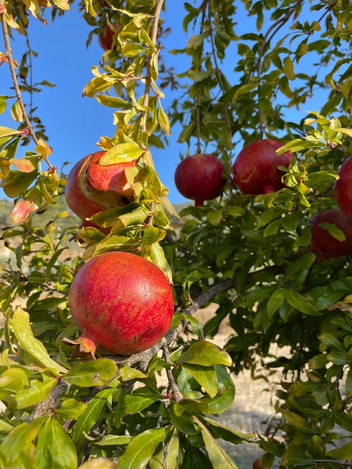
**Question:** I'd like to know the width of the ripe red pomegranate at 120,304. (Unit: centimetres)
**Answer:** 8.6

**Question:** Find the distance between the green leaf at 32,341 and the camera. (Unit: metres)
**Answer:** 0.392

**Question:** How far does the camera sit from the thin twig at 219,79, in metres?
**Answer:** 0.853

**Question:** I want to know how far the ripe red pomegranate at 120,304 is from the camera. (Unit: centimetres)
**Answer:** 41.5

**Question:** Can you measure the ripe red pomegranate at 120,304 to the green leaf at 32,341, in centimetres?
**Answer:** 7.3

